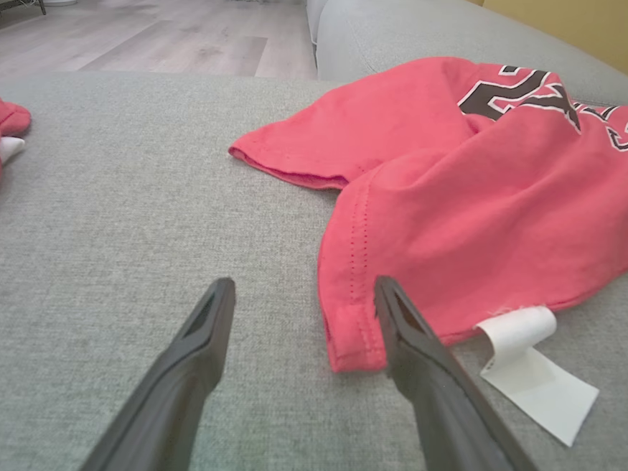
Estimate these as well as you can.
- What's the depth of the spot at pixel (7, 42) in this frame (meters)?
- about 1.684 meters
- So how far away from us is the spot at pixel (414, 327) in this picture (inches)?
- about 3.4 inches
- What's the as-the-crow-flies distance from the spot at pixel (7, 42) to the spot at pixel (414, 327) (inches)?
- about 95.4 inches
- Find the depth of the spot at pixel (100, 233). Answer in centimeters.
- about 15.8 centimeters
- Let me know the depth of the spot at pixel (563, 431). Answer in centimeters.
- about 11.2 centimeters
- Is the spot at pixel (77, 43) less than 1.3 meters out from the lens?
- no
